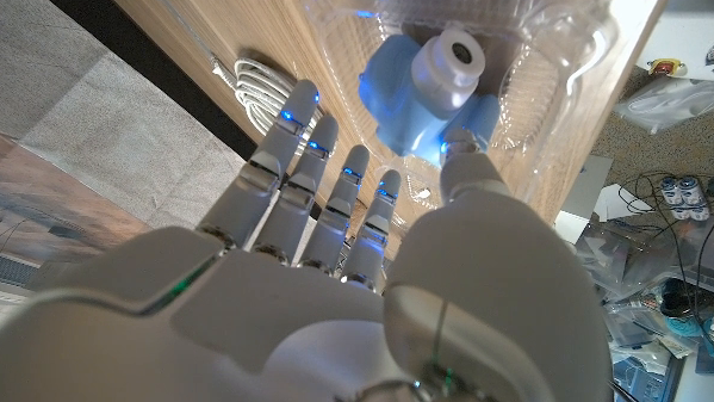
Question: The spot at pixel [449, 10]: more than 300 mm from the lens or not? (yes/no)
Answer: no

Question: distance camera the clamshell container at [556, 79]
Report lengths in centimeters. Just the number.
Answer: 13.7

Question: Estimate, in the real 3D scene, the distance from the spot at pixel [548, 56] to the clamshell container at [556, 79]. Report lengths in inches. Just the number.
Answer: 0.5

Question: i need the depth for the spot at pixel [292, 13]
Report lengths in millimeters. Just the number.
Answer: 219

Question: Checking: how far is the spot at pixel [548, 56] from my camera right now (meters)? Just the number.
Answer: 0.130

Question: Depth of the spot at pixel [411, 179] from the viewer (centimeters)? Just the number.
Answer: 32.8

